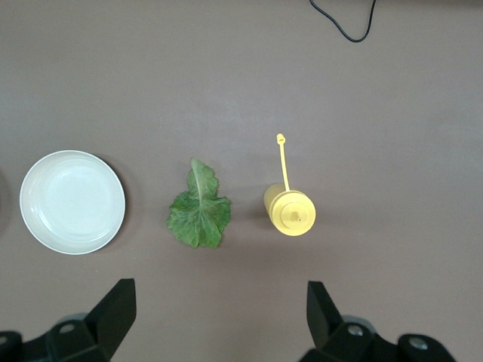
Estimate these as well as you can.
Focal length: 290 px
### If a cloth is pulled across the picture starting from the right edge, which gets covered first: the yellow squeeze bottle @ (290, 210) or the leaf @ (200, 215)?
the yellow squeeze bottle

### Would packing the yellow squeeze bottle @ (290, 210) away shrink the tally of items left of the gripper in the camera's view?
no

